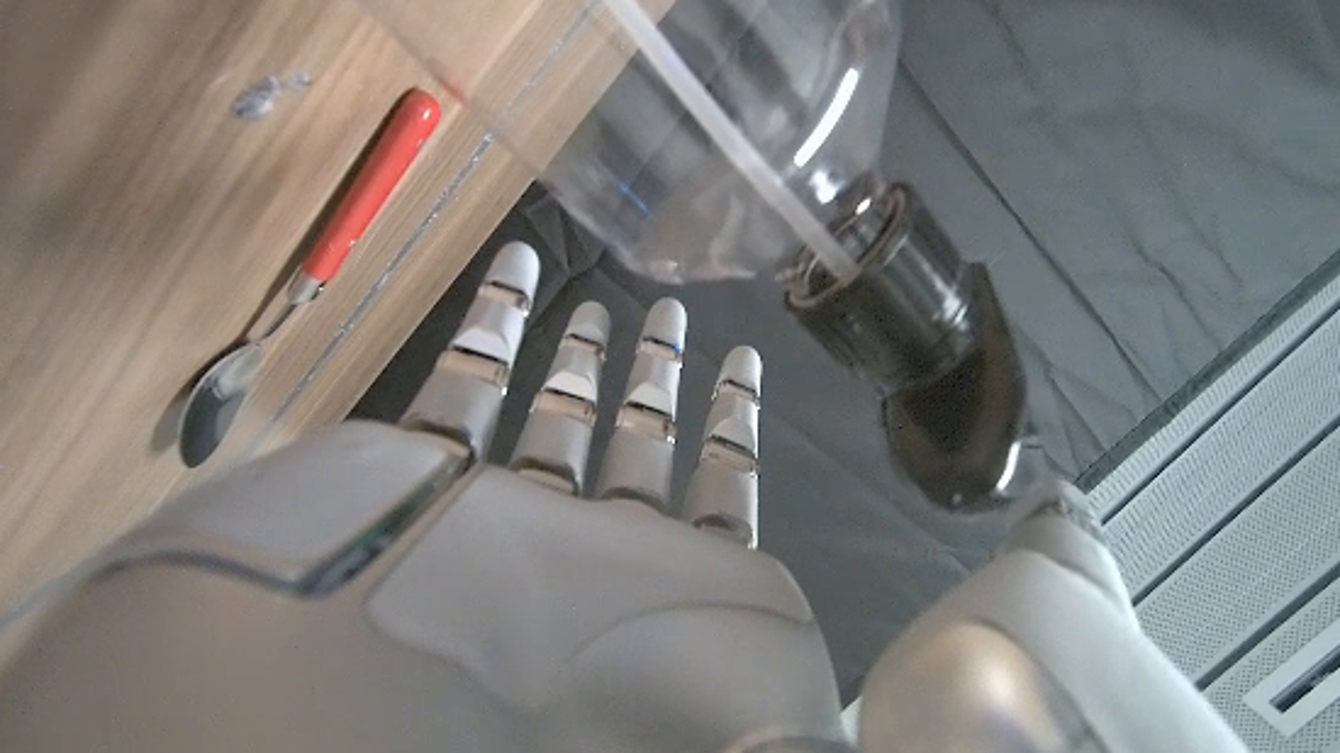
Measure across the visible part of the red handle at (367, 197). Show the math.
Real size: about 8.6 cm
Opposite edges: (317, 282), (428, 95)
Size in pixels = sqrt((428 - 317)^2 + (282 - 95)^2) = 217 px
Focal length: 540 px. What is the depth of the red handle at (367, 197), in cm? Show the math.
Depth = focal length * real size / size in pixels = 540 * 8.6 / 217 = 21.4 cm
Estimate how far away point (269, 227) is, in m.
0.194
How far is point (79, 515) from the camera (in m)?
0.226
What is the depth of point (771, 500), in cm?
77.7
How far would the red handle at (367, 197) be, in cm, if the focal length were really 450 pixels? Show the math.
Depth = focal length * real size / size in pixels = 450 * 8.6 / 217 = 17.8 cm
